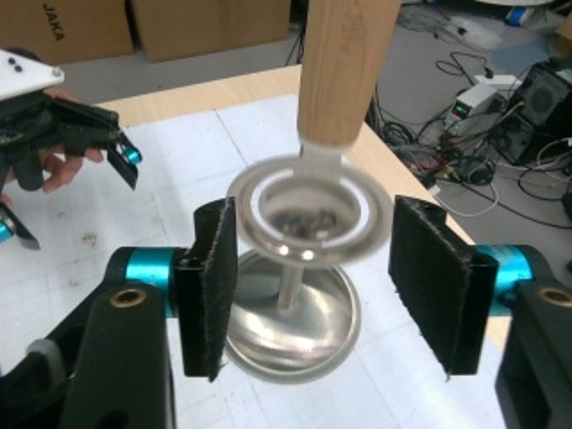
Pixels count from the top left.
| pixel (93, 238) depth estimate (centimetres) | 41.8 |
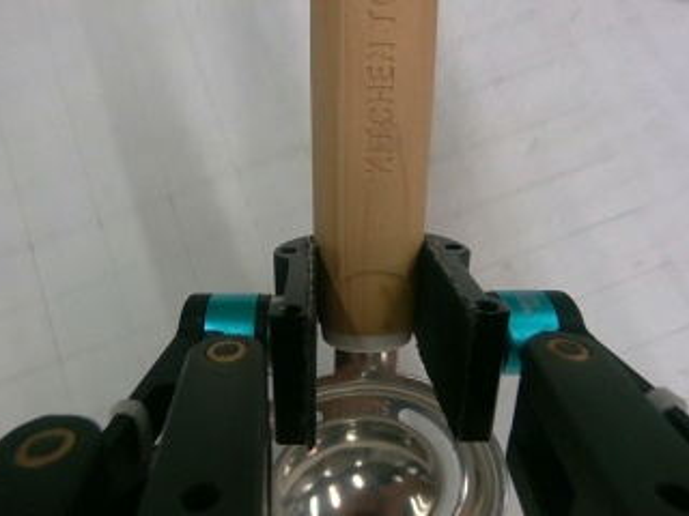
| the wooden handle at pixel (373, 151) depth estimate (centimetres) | 9.0 |
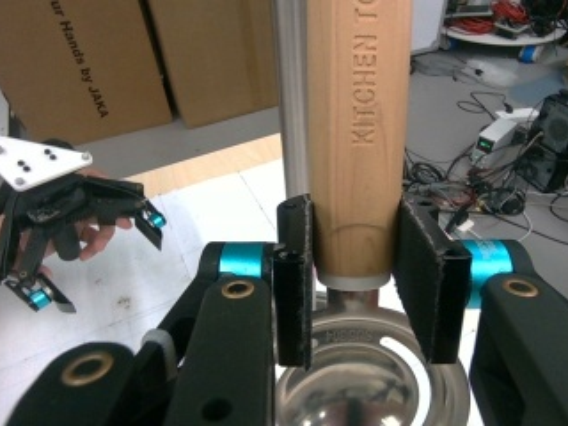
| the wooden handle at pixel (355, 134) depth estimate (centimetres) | 9.1 |
